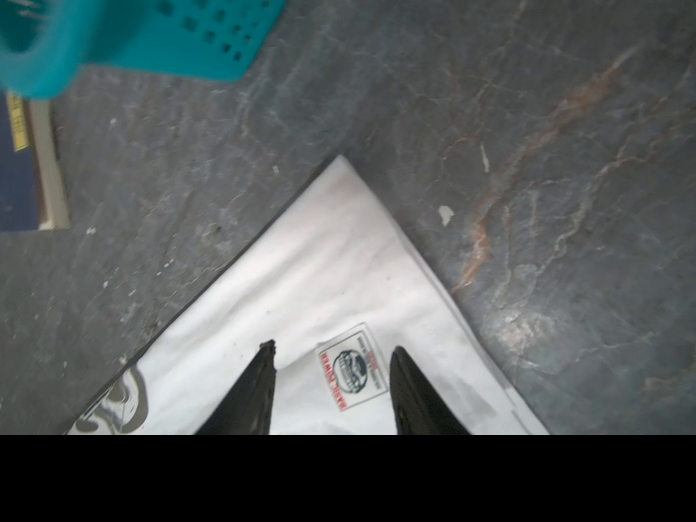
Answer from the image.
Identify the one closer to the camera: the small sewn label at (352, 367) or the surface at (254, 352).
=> That would be the small sewn label at (352, 367).
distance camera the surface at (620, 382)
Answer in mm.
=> About 119 mm from the camera.
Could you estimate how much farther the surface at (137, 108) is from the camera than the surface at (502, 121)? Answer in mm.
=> Close to 86 mm.
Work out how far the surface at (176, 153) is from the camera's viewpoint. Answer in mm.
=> The surface at (176, 153) sits about 201 mm away.
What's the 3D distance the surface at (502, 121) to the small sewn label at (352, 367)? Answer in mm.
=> About 165 mm, straight-line.
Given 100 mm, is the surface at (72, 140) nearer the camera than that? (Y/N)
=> N
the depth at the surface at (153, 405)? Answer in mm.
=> Looks like 242 mm.
